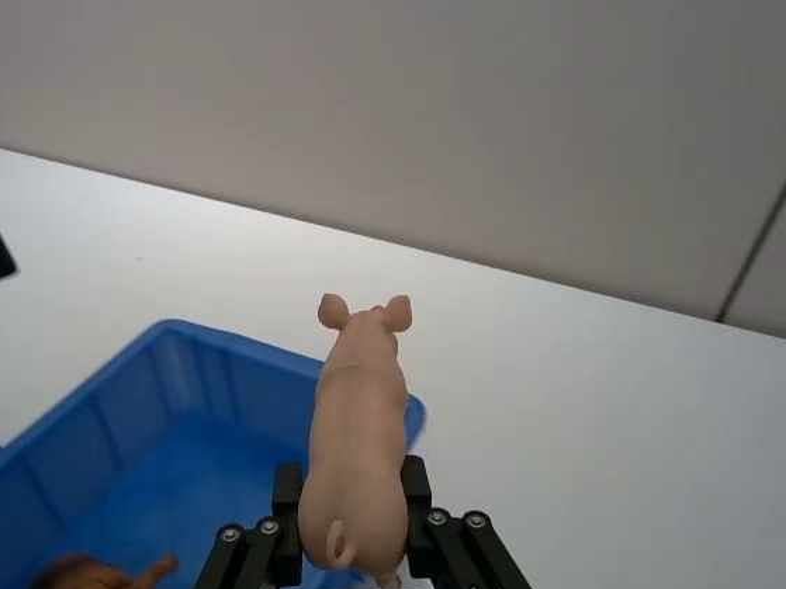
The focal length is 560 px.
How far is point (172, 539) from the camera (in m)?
0.306
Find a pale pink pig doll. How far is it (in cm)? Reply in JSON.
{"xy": [353, 510], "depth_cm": 14.5}
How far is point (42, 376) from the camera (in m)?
0.419
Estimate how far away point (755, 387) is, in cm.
38.9
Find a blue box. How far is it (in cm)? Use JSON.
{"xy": [159, 454], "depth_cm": 35.0}
